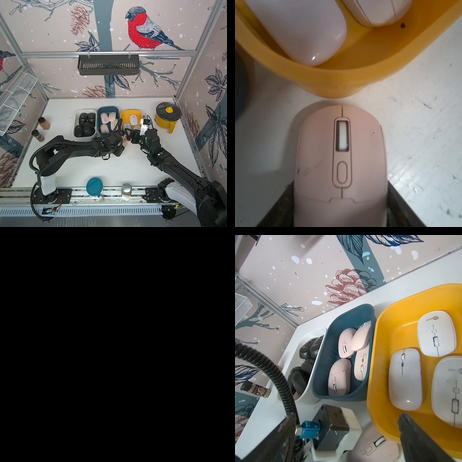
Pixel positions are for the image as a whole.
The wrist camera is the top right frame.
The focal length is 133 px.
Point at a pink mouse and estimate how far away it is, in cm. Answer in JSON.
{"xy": [341, 158], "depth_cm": 7.6}
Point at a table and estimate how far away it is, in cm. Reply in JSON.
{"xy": [458, 117], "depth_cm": 11.9}
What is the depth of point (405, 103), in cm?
11.8
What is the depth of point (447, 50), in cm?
13.0
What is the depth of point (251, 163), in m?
0.101
